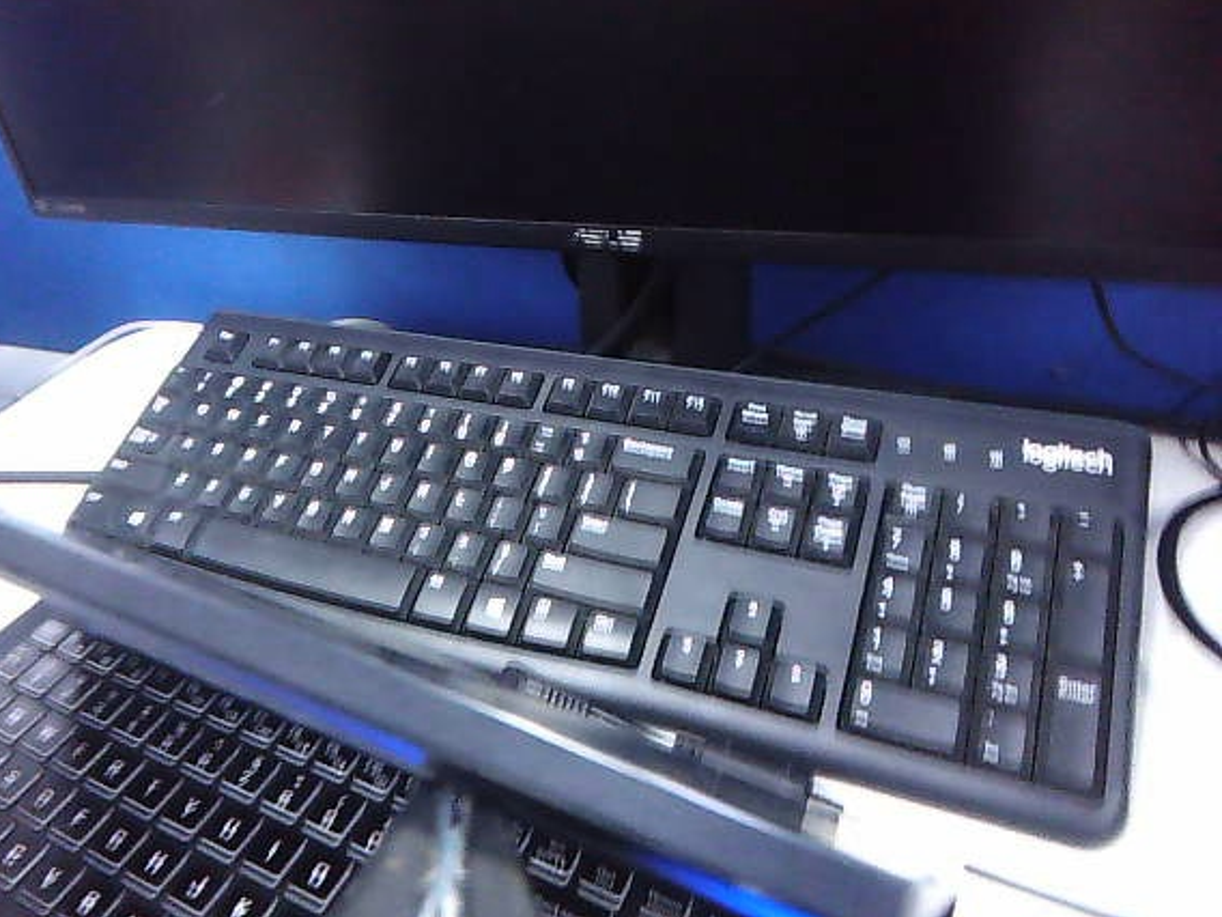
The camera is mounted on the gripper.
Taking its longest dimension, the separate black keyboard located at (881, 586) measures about 434 mm.
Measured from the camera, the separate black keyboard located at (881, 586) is 339 mm away.
